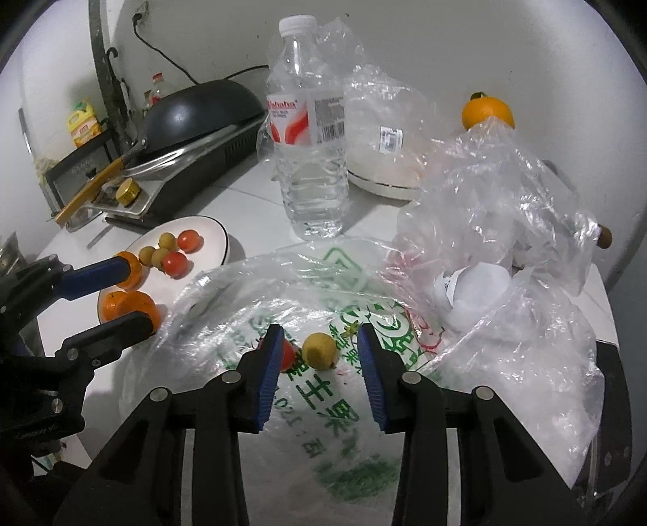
Input: Toward the tomato seen at (176, 264), does the small yellow-brown round fruit seen at (318, 351) need to move up or down in the image?
Output: up
Input: In this wrist photo, which way must the tomato seen at (176, 264) be shifted sideways to sit at the horizontal centre?
Output: right
Input: Does the plate seen at (158, 285) have to move left or right to be centred horizontally in the picture?
Output: right
Input: In the photo, is the small yellow-brown round fruit seen at (318, 351) further right or further left than the tomato seen at (176, 264)?
Output: right
Input: From what you can see, is the small yellow-brown round fruit seen at (318, 351) too wide to fit between fingers opened to 0.045 m? True or false?
Output: false
Input: Thinking about the plate seen at (158, 285), would the small yellow-brown round fruit seen at (318, 351) need to go farther away from the camera or closer to the camera to end up in the same spot?
Output: farther
